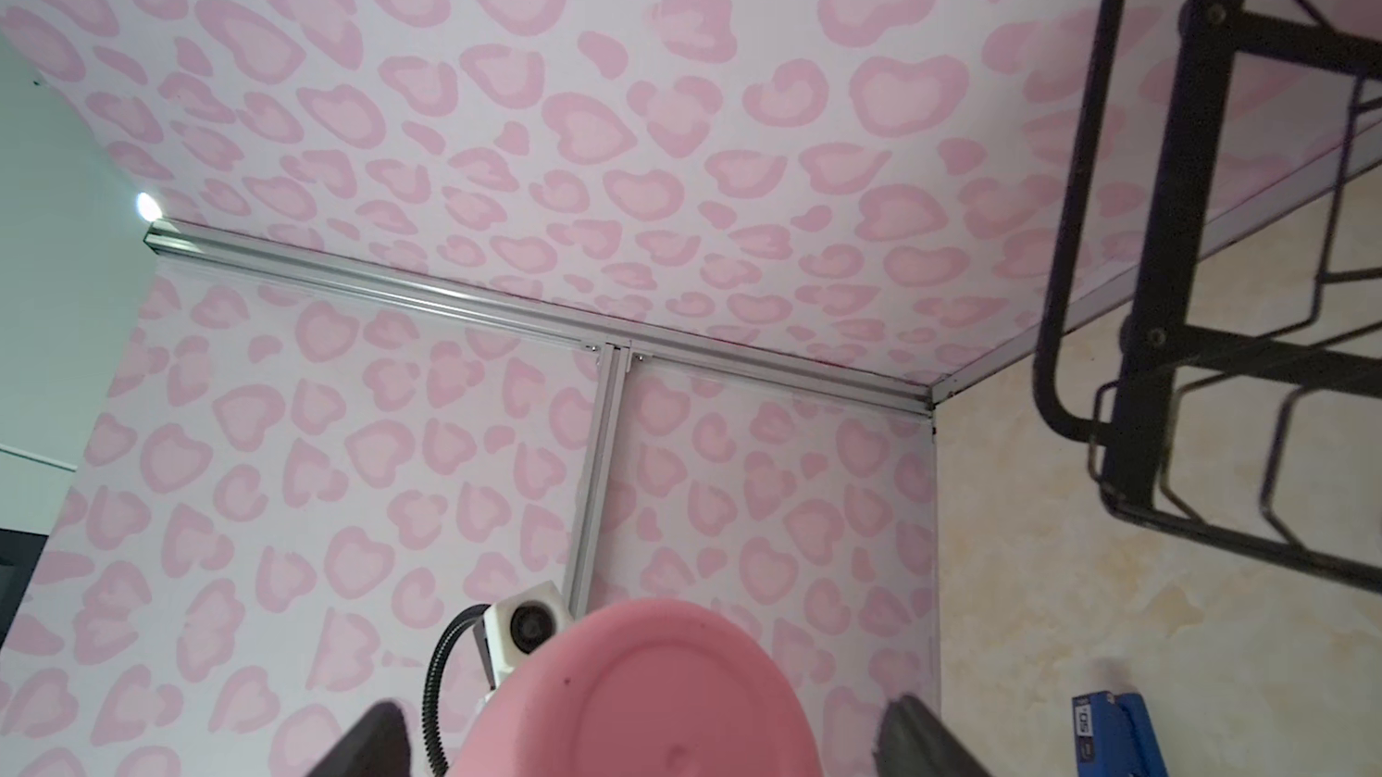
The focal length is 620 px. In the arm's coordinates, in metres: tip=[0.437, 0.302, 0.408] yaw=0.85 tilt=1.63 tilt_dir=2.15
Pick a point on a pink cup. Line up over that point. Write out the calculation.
Pink cup: pixel (595, 762)
Where the gripper would land: right of the picture
Error right in the picture ~ -0.013 m
Error up in the picture ~ 0.011 m
Picture right, in the arm's axes = (cos(yaw), sin(yaw)) = (cos(0.85), sin(0.85)) = (0.660, 0.751)
Picture up, in the arm's axes = (-sin(yaw), cos(yaw)) = (-0.751, 0.660)
Move = error right * picture right + error up * picture up = -0.013 * (0.660, 0.751) + 0.011 * (-0.751, 0.660) = (-0.017, -0.003) m
Goal = tip + move = (0.437, 0.302) + (-0.017, -0.003) = (0.420, 0.299) m
Distance to move = sqrt((-0.017)**2 + (-0.003)**2) = 0.017 m
Lined up before moving (within 0.02 m)? 0.017 < 0.02, so yes
